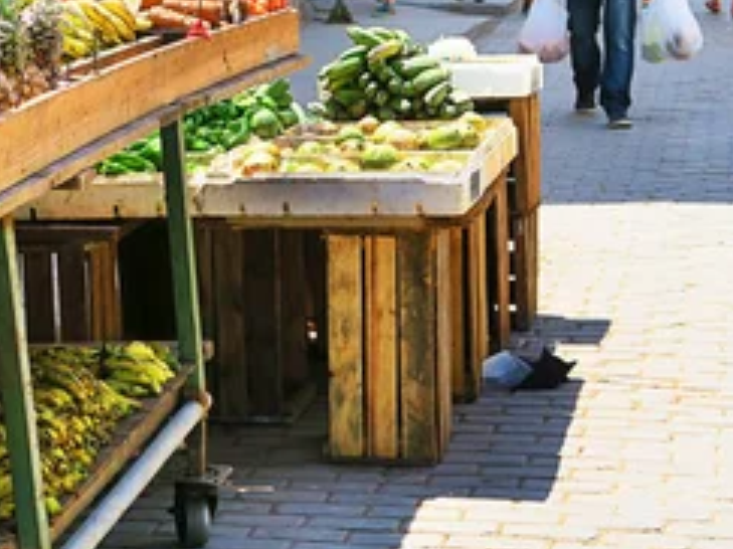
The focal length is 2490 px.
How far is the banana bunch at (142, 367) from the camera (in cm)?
592.6
